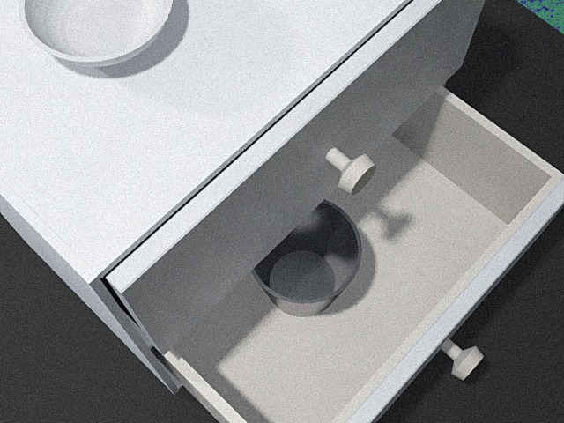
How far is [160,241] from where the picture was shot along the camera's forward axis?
0.365m

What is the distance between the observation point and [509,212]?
64.2 cm

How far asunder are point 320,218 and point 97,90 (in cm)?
25.4

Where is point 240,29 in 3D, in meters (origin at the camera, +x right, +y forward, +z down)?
(-0.024, 0.410, -0.103)

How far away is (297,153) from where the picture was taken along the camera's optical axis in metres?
0.414

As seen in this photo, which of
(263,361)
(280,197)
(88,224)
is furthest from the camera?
(263,361)

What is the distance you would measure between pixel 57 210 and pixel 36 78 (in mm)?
83

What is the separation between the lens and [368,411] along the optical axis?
46.5cm

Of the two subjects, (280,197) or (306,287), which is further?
(306,287)

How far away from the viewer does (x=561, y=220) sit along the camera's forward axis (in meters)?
0.669

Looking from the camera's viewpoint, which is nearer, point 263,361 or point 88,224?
point 88,224

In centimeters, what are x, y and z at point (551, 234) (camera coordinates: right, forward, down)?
(24.6, 66.3, 2.1)

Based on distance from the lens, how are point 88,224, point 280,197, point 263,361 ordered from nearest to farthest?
1. point 88,224
2. point 280,197
3. point 263,361

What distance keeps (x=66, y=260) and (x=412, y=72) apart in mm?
257

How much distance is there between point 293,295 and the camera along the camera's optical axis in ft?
2.061

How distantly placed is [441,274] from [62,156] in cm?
37.6

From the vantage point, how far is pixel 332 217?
588 mm

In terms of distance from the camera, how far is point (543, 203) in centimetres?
52.5

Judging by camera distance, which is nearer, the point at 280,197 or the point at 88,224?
the point at 88,224

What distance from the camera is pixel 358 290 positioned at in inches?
24.95

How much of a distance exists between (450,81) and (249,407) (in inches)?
14.96

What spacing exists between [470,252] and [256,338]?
0.206m

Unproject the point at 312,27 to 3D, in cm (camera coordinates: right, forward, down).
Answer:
(1.7, 41.0, -10.4)
